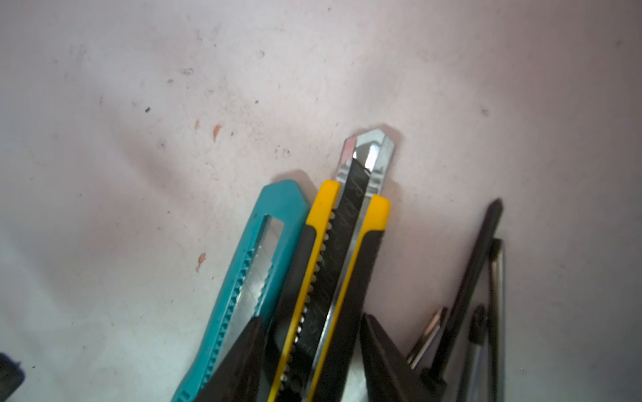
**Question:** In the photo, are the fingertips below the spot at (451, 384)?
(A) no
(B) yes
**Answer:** A

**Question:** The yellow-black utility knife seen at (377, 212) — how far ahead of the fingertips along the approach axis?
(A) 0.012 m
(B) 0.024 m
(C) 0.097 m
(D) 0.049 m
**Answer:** A

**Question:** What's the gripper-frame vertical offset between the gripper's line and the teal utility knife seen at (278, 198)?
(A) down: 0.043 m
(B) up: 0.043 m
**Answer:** B

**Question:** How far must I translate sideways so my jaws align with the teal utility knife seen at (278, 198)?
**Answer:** Left: 0.013 m

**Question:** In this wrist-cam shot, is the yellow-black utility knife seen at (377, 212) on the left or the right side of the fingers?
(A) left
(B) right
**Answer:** B

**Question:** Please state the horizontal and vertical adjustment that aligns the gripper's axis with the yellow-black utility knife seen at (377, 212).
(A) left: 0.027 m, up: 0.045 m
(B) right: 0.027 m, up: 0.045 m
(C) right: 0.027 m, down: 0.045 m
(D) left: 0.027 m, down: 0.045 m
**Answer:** B

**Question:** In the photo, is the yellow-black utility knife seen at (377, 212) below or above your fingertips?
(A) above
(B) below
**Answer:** A

